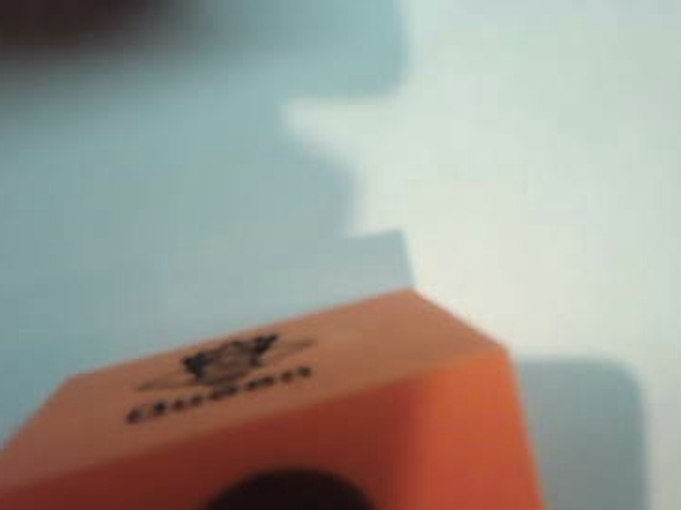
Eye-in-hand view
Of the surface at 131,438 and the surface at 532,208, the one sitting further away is the surface at 532,208.
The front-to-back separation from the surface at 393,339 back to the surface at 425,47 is 3.6 centimetres.
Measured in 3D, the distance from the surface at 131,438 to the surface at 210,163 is 6.1 centimetres.
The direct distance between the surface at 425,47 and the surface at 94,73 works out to 4.9 centimetres.
